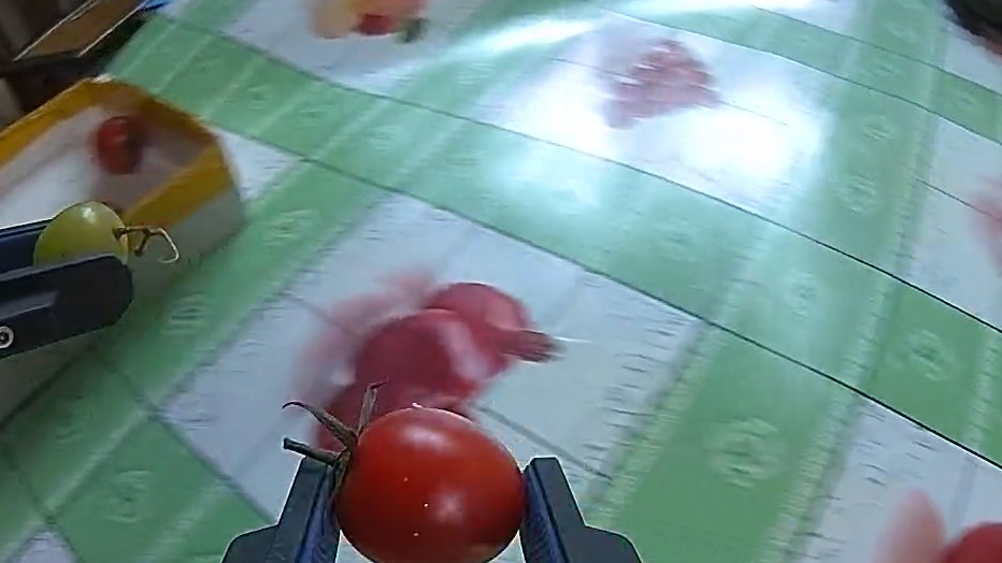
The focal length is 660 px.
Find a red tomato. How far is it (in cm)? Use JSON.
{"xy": [429, 491], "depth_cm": 10.2}
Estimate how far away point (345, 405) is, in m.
0.218
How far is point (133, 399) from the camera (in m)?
0.237
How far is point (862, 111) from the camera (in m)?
0.265
